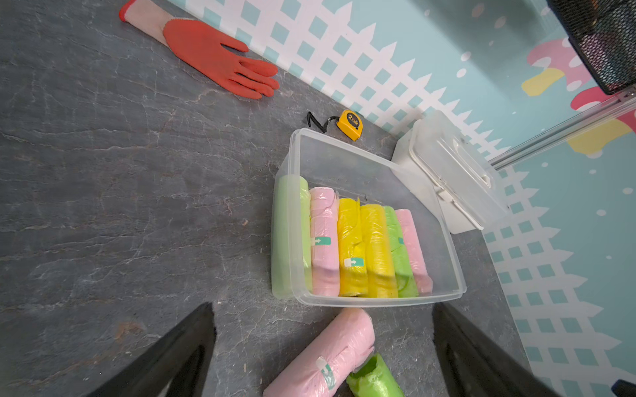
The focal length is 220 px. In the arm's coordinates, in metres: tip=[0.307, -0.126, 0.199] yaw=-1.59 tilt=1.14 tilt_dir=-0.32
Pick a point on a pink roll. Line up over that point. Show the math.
Pink roll: at (314, 375)
Spot straight below the gripper: (222, 337)
Gap right in the picture ≈ 0.084 m
Gap up in the picture ≈ -0.030 m
Picture right, in the arm's axes = (cos(yaw), sin(yaw)) = (cos(-1.59), sin(-1.59)) = (-0.019, -1.000)
Picture up, in the arm's axes = (-sin(yaw), cos(yaw)) = (1.000, -0.019)
Move = gap right * picture right + gap up * picture up = 0.084 * (-0.019, -1.000) + (-0.030) * (1.000, -0.019) = (-0.032, -0.083) m
Goal = tip + move = (0.307, -0.126) + (-0.032, -0.083) = (0.275, -0.209) m
Distance to move = sqrt((-0.032)^2 + (-0.083)^2) = 0.089 m
Lined up already (within 0.02 m)? 0.089 >= 0.02, so no
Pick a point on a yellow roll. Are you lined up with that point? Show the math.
Yellow roll: at (381, 270)
Spot straight below the gripper: (222, 337)
Gap right in the picture ≈ 0.187 m
Gap up in the picture ≈ 0.077 m
Picture right, in the arm's axes = (cos(yaw), sin(yaw)) = (cos(-1.59), sin(-1.59)) = (-0.019, -1.000)
Picture up, in the arm's axes = (-sin(yaw), cos(yaw)) = (1.000, -0.019)
Move = gap right * picture right + gap up * picture up = 0.187 * (-0.019, -1.000) + 0.077 * (1.000, -0.019) = (0.073, -0.188) m
Goal = tip + move = (0.307, -0.126) + (0.073, -0.188) = (0.380, -0.314) m
Distance to move = sqrt(0.073^2 + (-0.188)^2) = 0.202 m
Lined up (within 0.02 m)? 0.202 >= 0.02, so no
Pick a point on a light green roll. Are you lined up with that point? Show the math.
Light green roll: at (407, 287)
Spot straight below the gripper: (222, 337)
Gap right in the picture ≈ 0.240 m
Gap up in the picture ≈ 0.062 m
Picture right, in the arm's axes = (cos(yaw), sin(yaw)) = (cos(-1.59), sin(-1.59)) = (-0.019, -1.000)
Picture up, in the arm's axes = (-sin(yaw), cos(yaw)) = (1.000, -0.019)
Move = gap right * picture right + gap up * picture up = 0.240 * (-0.019, -1.000) + 0.062 * (1.000, -0.019) = (0.057, -0.241) m
Goal = tip + move = (0.307, -0.126) + (0.057, -0.241) = (0.364, -0.367) m
Distance to move = sqrt(0.057^2 + (-0.241)^2) = 0.248 m
Lined up (within 0.02 m)? 0.248 >= 0.02, so no
